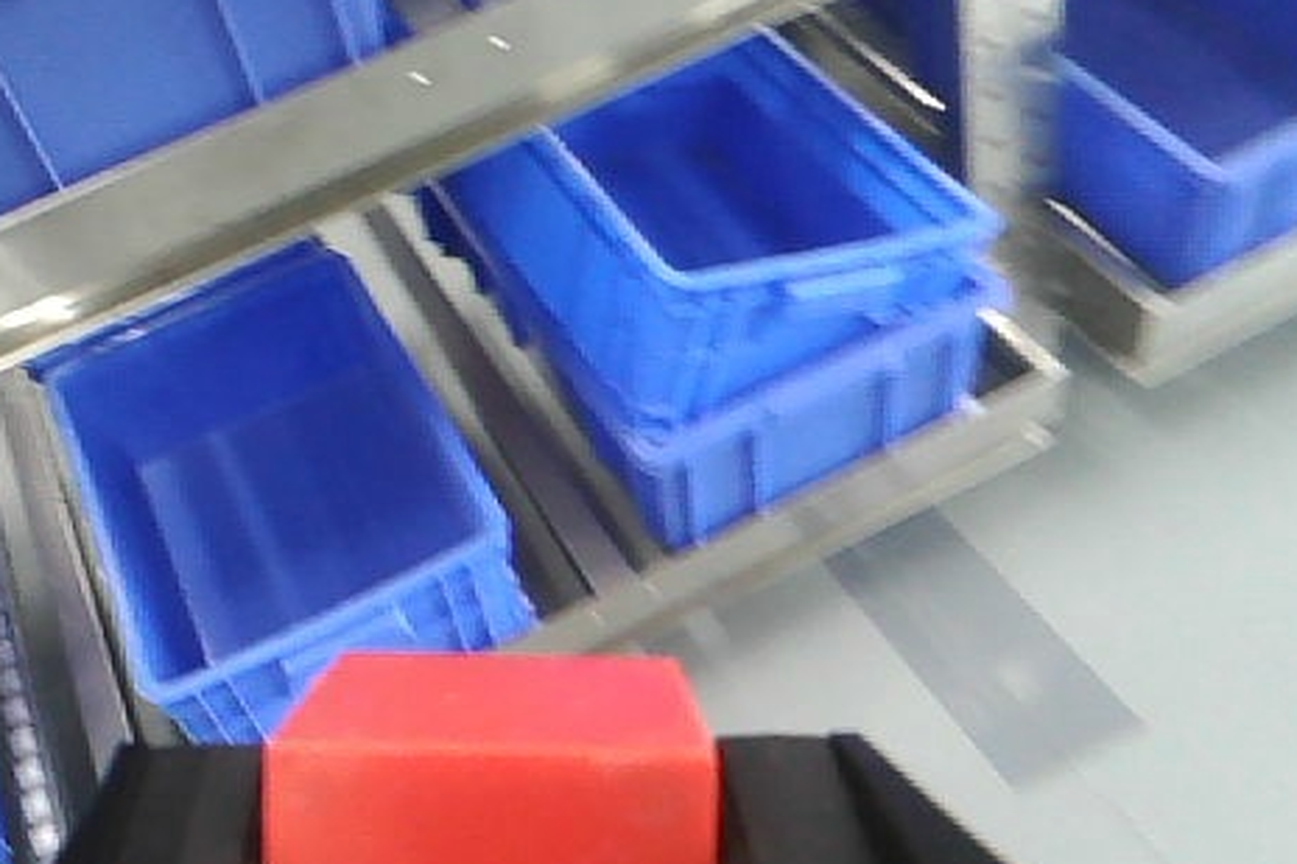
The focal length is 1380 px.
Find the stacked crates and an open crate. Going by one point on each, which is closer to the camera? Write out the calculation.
Stacked crates: pixel (761, 283), depth ≈ 105.1 cm
Open crate: pixel (275, 490), depth ≈ 137.7 cm
Compare the depths: 105.1 < 137.7
Closer: stacked crates
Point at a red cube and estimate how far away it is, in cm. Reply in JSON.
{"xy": [487, 812], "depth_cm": 10.2}
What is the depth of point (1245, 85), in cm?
143.1
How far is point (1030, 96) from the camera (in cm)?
127.0
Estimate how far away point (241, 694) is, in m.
1.09
